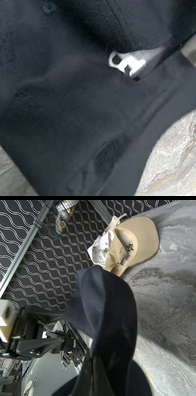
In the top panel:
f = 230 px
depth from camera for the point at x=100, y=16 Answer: 5.5 inches
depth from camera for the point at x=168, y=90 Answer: 6.5 inches
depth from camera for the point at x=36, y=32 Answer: 5.9 inches
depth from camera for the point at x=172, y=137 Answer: 14.1 inches
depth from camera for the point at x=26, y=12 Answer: 5.8 inches
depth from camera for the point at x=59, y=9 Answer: 5.8 inches
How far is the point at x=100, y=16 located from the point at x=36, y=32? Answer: 1.8 inches
